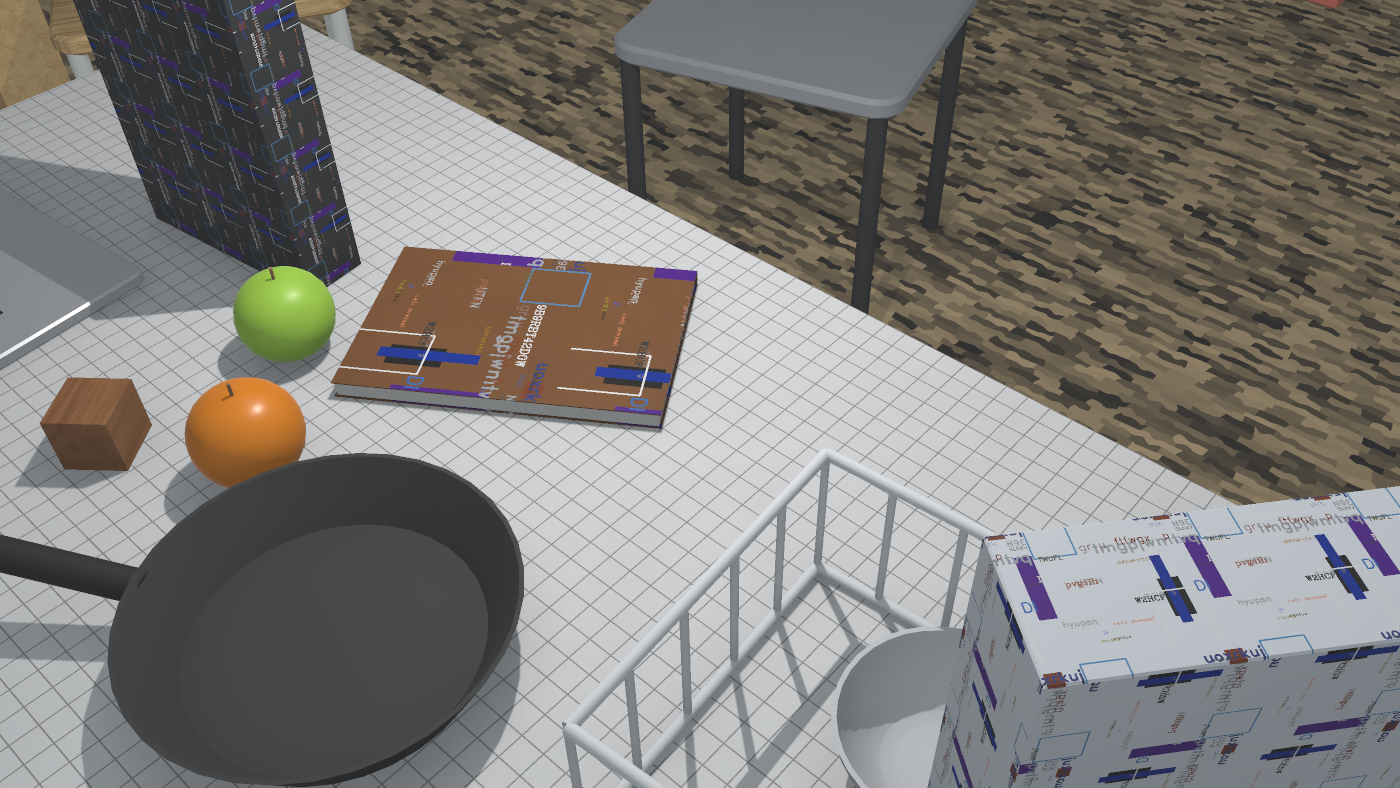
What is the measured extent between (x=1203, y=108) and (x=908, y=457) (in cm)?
193.5

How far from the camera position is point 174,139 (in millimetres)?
989

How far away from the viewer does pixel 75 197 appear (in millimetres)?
1121

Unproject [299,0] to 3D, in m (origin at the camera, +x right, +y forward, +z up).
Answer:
(-0.607, 1.878, 0.597)

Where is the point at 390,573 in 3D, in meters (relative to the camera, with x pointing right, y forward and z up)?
(-0.199, 0.798, -0.116)

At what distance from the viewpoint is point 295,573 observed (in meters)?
0.799

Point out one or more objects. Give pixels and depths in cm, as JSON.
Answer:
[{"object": "pan", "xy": [305, 618], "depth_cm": 77.3}]

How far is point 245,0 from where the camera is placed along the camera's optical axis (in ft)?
2.778

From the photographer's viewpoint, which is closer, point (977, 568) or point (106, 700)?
point (977, 568)

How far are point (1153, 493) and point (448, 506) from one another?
47.4 centimetres

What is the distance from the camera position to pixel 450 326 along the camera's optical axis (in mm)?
960

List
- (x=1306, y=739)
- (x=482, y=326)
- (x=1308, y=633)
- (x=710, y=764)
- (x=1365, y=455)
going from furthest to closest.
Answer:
(x=1365, y=455) → (x=482, y=326) → (x=710, y=764) → (x=1306, y=739) → (x=1308, y=633)

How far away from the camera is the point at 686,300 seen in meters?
0.979

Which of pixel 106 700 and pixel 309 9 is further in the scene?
pixel 309 9

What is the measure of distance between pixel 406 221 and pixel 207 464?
341mm

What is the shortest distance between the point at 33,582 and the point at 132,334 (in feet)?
0.809

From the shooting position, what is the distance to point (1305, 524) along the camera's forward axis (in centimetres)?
42.4

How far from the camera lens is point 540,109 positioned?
8.273 ft
